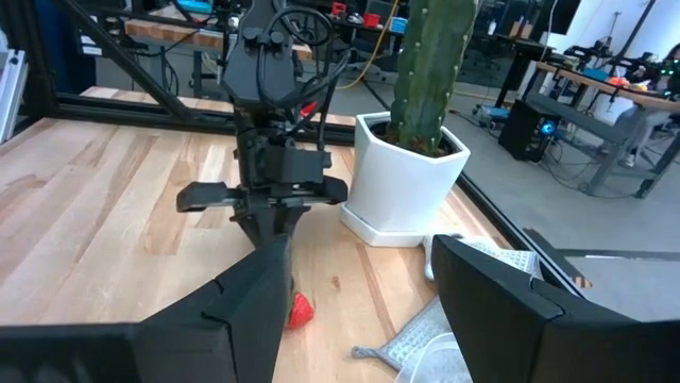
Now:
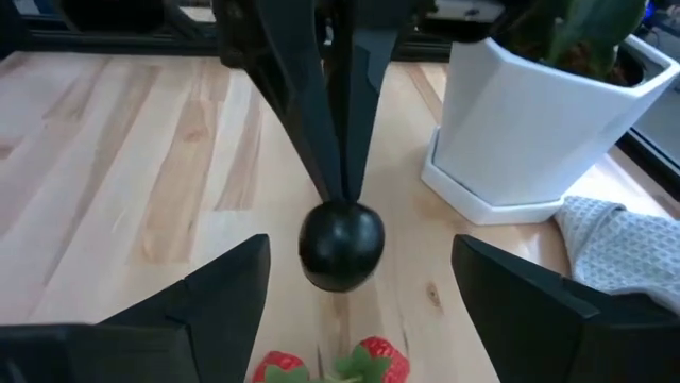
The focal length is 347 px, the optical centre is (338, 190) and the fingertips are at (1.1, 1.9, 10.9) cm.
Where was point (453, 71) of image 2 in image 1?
[355, 149]
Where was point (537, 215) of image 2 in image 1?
[410, 240]
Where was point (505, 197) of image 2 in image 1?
[387, 226]
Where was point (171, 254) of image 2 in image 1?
[164, 250]
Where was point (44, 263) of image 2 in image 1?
[74, 250]
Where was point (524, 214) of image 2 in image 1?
[401, 239]
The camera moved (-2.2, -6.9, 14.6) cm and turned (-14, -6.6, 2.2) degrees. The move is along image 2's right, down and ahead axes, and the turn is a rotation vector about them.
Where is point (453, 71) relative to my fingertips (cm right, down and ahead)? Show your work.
In image 1: (355, 149)
Lens distortion: small
Without the rotation = (355, 149) rotated by (14, 6.6, -2.2) degrees = (395, 56)
Shift in x = 395 - 453 = -58 px
Pixels from centre = 395 - 338 = 57 px
Depth = (focal length * move right - pixels from centre * move ahead) / shift = (347 * (-2.2) - 57 * 14.6) / (-58) = (-763.4 - 832.2) / (-58) = -1595.6 / (-58) = 27.5 cm
Right of the camera = (x - centre x) * depth / focal length = (453 - 338) * 27.5 / 347 = 9.1 cm
Down from the camera = (y - centre y) * depth / focal length = (71 - 190) * 27.5 / 347 = -9.4 cm
From the fingertips = (right, down, depth) - fingertips = (9.1, -9.4, 27.5) - (1.1, 1.9, 10.9) = (8.0, -11.3, 16.6) cm
If I closed now, would that point be between the fingertips? no
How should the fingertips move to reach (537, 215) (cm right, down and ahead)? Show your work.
In image 1: (410, 240)
Lens distortion: small
Without the rotation = (410, 240) rotated by (14, 6.6, -2.2) degrees = (453, 151)
Shift in x = 453 - 537 = -84 px
Pixels from centre = 453 - 338 = 115 px
Depth = (focal length * move right - pixels from centre * move ahead) / shift = (347 * (-2.2) - 115 * 14.6) / (-84) = (-763.4 - 1679) / (-84) = -2442.4 / (-84) = 29.1 cm
Right of the camera ≈ 16.9 cm
Down from the camera ≈ 2.1 cm
From the fingertips = (right, down, depth) - fingertips = (16.9, 2.1, 29.1) - (1.1, 1.9, 10.9) = (15.8, 0.2, 18.2) cm
If I closed now, would that point be between the fingertips? no
